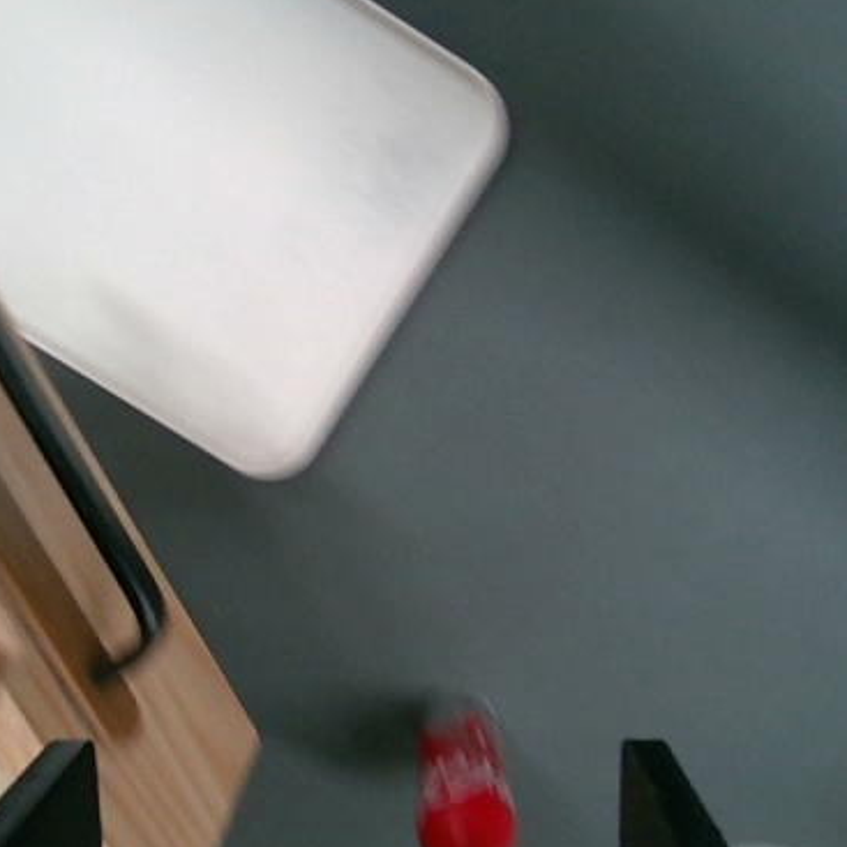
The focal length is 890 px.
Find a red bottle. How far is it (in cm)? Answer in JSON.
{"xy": [465, 822], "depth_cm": 44.5}
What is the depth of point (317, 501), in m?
0.553
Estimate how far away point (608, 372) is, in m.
0.538
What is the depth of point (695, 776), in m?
0.581
